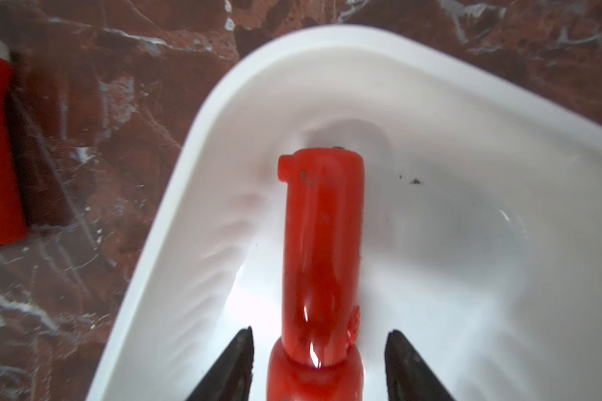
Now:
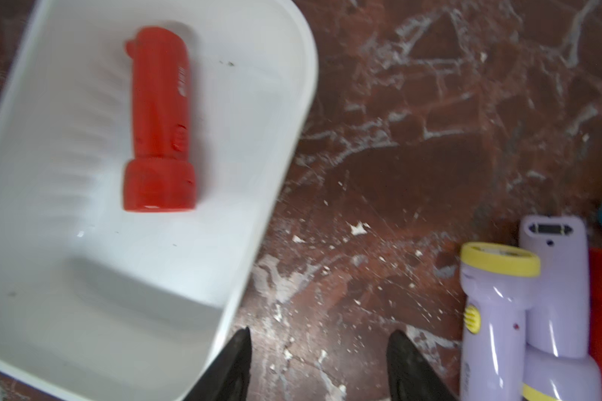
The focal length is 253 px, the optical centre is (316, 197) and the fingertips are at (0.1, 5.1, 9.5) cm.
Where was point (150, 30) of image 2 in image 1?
[322, 152]
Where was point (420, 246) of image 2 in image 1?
out of view
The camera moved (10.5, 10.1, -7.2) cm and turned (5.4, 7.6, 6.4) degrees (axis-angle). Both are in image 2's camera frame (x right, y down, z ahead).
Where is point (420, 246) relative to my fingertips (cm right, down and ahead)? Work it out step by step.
Match in image 1: out of view, so can't triangulate
Depth by eye: about 20.5 cm
Right of the camera: about 8.4 cm
Down from the camera: about 3.7 cm
From the fingertips = (right, down, depth) - fingertips = (8.4, 3.7, 20.5) - (0.1, 5.1, 9.5) = (8.3, -1.4, 11.0) cm
Between the fingers? no
